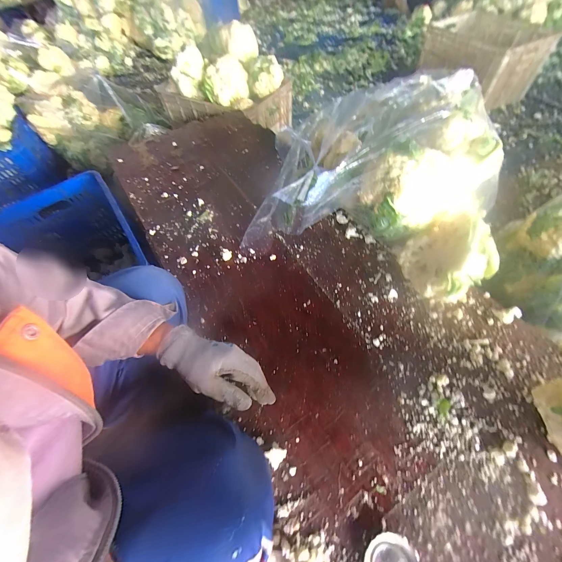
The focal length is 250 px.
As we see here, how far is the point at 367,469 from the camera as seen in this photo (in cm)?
36.4

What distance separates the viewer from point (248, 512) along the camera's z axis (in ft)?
0.879

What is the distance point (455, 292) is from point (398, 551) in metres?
0.375

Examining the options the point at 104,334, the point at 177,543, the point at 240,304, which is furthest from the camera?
the point at 240,304

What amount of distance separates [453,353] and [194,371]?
429 mm

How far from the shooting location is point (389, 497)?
1.133 ft

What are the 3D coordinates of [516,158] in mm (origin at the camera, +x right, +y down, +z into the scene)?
(1036, -541, 1110)

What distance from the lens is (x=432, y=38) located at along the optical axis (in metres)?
1.357

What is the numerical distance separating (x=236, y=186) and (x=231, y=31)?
0.846 metres

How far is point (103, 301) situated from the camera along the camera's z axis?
354 mm

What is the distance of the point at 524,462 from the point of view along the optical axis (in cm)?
35.5

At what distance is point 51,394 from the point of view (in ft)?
0.650

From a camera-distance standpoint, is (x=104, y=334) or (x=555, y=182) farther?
(x=555, y=182)

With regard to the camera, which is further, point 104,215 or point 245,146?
point 104,215

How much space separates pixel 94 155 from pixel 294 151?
3.951 ft

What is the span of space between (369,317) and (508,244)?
0.470 metres

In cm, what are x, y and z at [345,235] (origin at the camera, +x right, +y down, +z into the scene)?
(15.2, -10.8, 59.4)

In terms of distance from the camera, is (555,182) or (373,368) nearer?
(373,368)

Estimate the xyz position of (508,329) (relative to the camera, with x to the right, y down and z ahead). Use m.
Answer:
(0.412, 0.088, 0.457)

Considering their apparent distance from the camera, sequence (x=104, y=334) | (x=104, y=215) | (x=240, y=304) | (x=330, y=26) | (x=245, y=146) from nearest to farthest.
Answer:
(x=104, y=334), (x=240, y=304), (x=245, y=146), (x=104, y=215), (x=330, y=26)

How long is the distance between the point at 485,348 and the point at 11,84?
218.0 centimetres

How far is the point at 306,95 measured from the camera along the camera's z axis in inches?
62.18

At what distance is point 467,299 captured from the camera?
0.490 m
